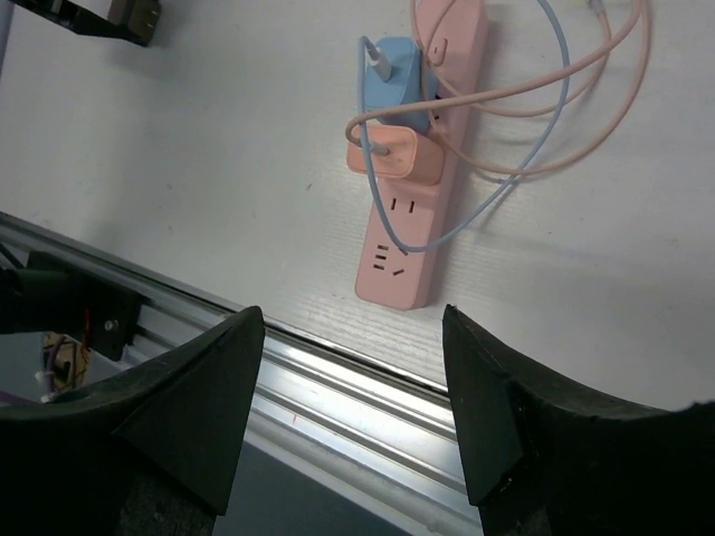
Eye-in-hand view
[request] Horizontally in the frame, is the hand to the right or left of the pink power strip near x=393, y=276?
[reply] left
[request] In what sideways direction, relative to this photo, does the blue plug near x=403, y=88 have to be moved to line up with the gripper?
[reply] left
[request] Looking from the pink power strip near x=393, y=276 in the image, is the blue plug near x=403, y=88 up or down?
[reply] up
